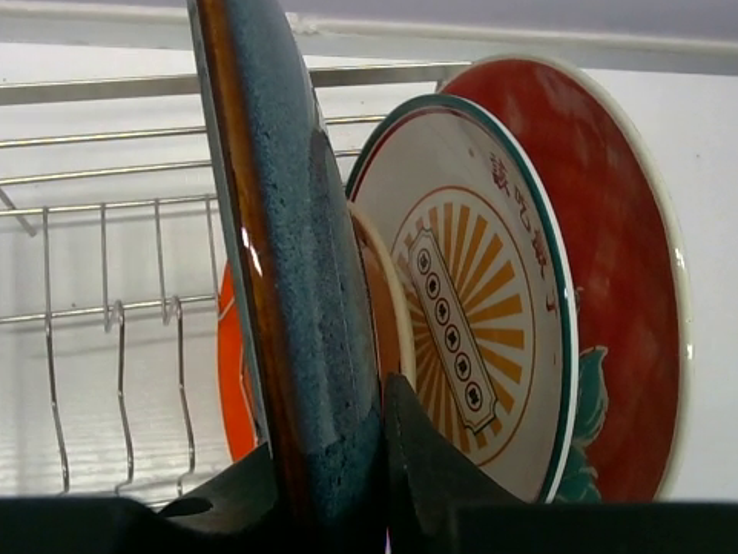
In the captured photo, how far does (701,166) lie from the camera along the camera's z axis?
1.461 feet

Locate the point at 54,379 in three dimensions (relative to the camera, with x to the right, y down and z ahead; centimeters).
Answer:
(-17.7, 5.8, 34.1)

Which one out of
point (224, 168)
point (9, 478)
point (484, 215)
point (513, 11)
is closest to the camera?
point (224, 168)

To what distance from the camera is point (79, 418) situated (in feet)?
1.10

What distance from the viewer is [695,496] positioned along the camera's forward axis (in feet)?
1.21

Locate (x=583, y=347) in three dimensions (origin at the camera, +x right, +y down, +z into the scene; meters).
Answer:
(0.073, 0.024, 0.202)

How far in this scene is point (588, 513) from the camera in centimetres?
3.3

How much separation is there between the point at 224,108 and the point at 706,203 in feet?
1.44

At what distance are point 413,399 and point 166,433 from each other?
0.26 metres

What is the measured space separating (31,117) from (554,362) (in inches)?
14.10

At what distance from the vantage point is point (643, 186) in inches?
6.77

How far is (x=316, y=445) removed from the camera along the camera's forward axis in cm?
8.5

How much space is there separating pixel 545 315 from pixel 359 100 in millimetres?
264

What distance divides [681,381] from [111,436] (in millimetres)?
294

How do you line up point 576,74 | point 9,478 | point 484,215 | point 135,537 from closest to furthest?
point 135,537
point 576,74
point 484,215
point 9,478

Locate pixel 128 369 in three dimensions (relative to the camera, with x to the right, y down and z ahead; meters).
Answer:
(-0.138, 0.053, 0.348)

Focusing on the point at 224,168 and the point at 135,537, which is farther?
the point at 224,168

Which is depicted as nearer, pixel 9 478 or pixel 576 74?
pixel 576 74

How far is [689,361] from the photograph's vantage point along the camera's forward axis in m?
0.16

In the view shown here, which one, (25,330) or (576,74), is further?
(25,330)

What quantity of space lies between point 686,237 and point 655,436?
30.3cm

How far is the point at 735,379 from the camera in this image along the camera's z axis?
0.40 m

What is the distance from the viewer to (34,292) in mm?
355
